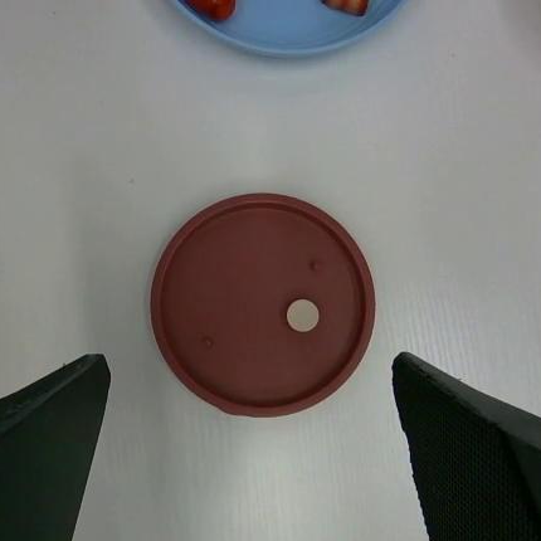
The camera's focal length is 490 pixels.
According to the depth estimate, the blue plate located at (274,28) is 13.3 inches from the camera.
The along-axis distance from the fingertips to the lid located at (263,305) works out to 5.0 inches.
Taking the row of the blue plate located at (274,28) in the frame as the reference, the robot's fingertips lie below it.
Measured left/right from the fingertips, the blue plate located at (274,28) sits 0.7 inches to the right.
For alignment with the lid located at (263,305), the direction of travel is right.
